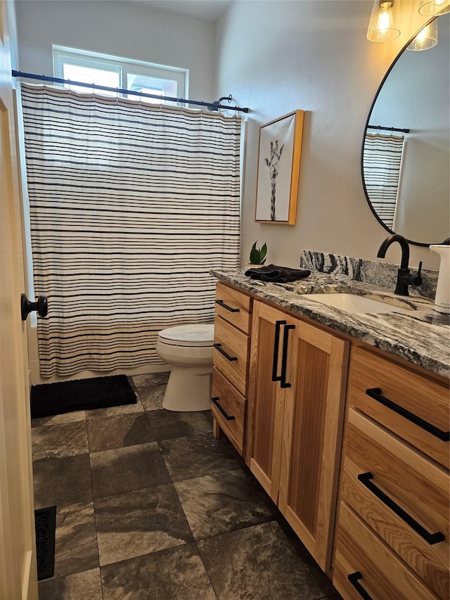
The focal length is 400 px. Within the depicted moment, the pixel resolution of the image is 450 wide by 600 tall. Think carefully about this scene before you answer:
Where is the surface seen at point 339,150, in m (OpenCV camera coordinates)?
(0.55, -0.72, 1.93)

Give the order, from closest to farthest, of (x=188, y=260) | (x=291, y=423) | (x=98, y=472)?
1. (x=291, y=423)
2. (x=98, y=472)
3. (x=188, y=260)

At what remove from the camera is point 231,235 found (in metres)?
3.02

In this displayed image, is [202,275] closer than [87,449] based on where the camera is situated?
No

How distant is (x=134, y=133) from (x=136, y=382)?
1.72 meters

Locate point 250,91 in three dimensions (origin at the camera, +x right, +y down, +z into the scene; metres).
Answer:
(0.18, -1.43, 2.74)

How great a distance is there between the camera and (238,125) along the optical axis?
9.45 ft

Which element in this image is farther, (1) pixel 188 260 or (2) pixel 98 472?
(1) pixel 188 260

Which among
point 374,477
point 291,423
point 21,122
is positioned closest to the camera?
point 374,477

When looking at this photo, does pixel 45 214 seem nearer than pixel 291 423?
No

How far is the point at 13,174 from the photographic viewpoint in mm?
945

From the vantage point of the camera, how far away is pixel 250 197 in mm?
2871

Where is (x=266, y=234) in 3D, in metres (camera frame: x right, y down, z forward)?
(0.28, -0.43, 2.64)

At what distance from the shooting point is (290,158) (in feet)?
7.49

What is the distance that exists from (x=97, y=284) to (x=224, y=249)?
96cm

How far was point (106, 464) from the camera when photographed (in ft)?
6.31

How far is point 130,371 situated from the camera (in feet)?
9.86

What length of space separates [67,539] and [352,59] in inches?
90.8

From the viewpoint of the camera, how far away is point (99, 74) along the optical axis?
3.09m

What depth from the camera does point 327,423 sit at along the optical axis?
1168 mm

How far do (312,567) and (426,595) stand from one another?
0.66m

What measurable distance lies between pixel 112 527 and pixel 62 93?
7.89 ft

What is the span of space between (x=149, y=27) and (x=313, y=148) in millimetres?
1888
